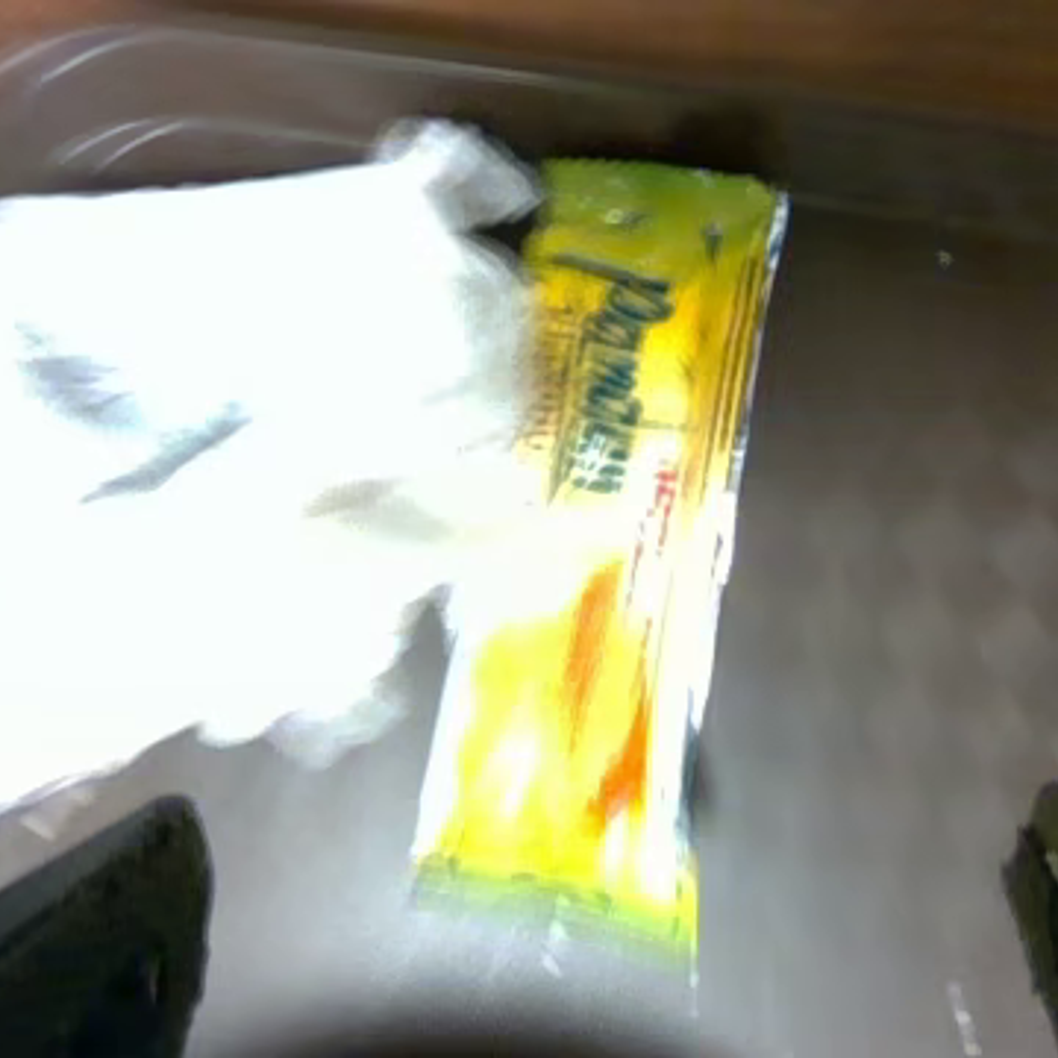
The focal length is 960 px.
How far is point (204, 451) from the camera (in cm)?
17.2
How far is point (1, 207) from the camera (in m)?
0.185
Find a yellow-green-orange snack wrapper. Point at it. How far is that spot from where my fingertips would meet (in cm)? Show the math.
Where the fingertips would meet: pixel (594, 875), depth ≈ 9.5 cm
Yellow-green-orange snack wrapper: pixel (583, 618), depth ≈ 16.8 cm
Forward = object depth − fingertip depth = 16.8 − 9.5 = 7.3 cm
Right of the fingertips ≈ -0.2 cm
Down from the fingertips ≈ -1.8 cm
Total distance = √(forward² + right² + down²) = √(7.3² + (-0.2)² + (-1.8)²) = 7.5 cm
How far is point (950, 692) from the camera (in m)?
0.190
